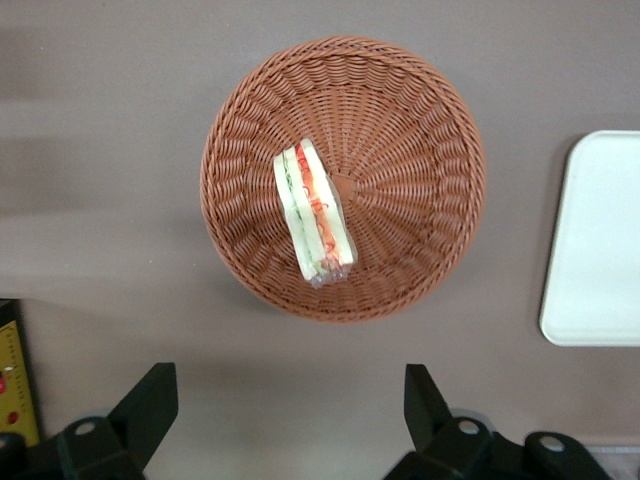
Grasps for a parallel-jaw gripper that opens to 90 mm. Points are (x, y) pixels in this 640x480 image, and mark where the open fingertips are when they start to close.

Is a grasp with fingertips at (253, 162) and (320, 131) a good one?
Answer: No

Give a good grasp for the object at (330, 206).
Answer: [[279, 241], [354, 206]]

